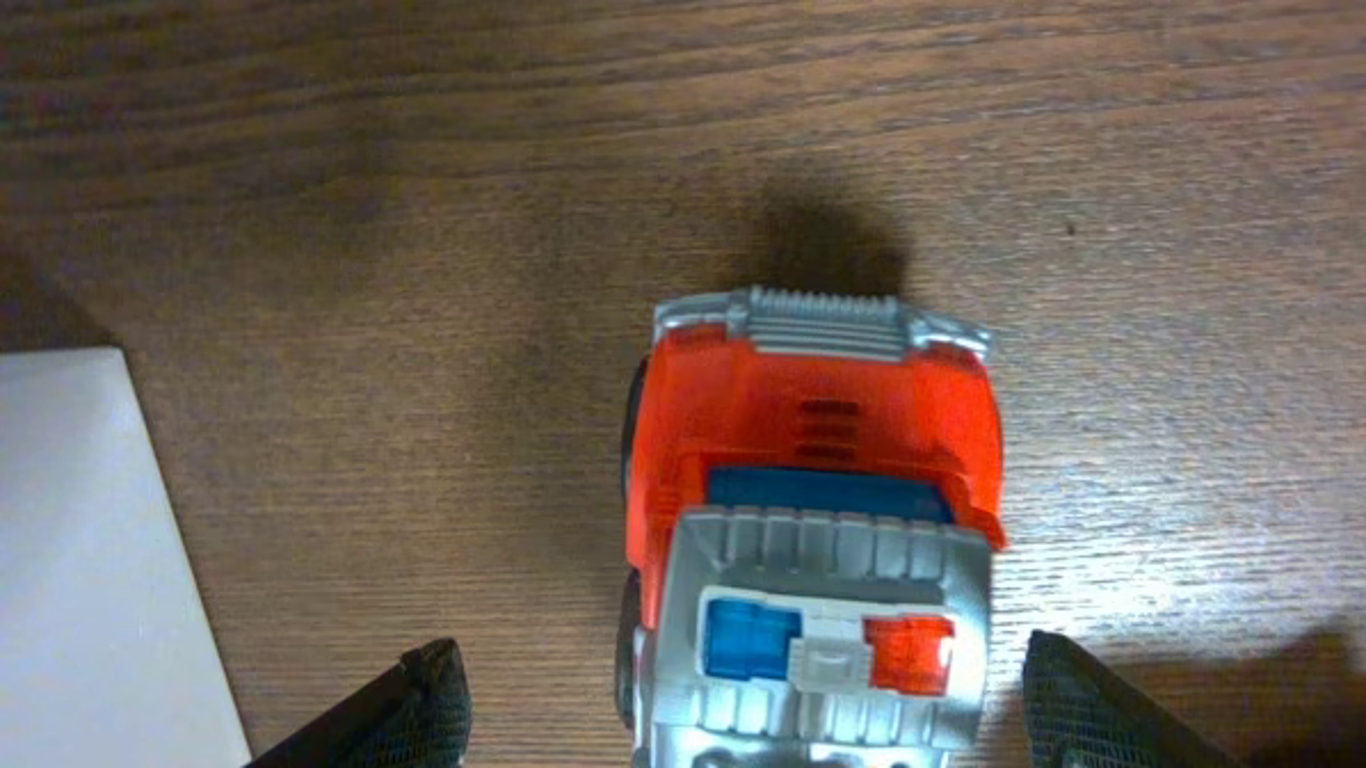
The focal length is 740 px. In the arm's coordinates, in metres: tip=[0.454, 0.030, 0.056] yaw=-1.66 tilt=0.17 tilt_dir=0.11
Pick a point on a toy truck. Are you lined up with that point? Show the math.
Toy truck: pixel (814, 536)
Where the gripper would land: (723, 681)
Error right in the image ≈ 0.010 m
Error up in the image ≈ 0.021 m
Image right, in the arm's axes = (cos(yaw), sin(yaw)) = (cos(-1.66), sin(-1.66)) = (-0.089, -0.996)
Image up, in the arm's axes = (-sin(yaw), cos(yaw)) = (0.996, -0.089)
Move = error right * image right + error up * image up = 0.010 * (-0.089, -0.996) + 0.021 * (0.996, -0.089) = (0.020, -0.012) m
Target = tip + move = (0.454, 0.030) + (0.020, -0.012) = (0.474, 0.018) m
Length of the move = sqrt(0.020^2 + (-0.012)^2) = 0.023 m
Lined up (within 0.02 m)? 0.023 >= 0.02, so no
